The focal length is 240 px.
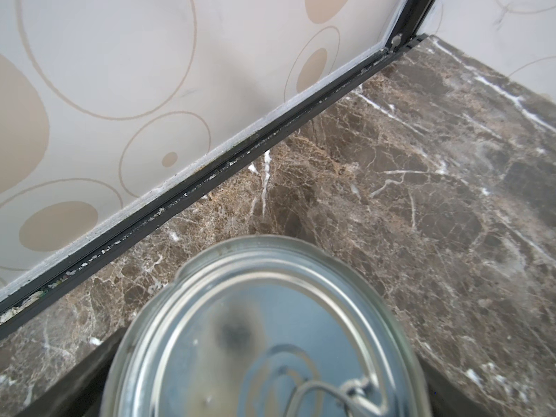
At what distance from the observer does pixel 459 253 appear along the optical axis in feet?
0.734

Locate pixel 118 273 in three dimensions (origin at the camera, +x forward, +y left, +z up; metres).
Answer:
(0.167, 0.122, -0.047)

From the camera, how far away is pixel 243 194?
0.214 meters

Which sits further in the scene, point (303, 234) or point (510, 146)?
point (510, 146)

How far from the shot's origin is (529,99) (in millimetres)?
340

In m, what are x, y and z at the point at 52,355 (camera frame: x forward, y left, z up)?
(0.140, 0.149, -0.091)

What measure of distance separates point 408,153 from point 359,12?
0.194 m

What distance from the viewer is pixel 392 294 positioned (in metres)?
0.197

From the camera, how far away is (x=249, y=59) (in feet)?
0.761

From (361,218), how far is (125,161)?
21.8 centimetres

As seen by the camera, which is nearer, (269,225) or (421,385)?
(421,385)

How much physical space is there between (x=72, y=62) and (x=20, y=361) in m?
0.180

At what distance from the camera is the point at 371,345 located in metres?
0.081

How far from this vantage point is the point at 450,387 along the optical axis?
0.230ft

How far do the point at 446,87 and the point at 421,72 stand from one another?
36 millimetres

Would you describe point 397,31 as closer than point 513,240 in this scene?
No

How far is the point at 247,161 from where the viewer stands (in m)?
0.235

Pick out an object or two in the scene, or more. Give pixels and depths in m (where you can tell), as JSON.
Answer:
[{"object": "marble floor", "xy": [429, 181], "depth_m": 0.255}, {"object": "upright silver-lidded can", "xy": [264, 337]}]
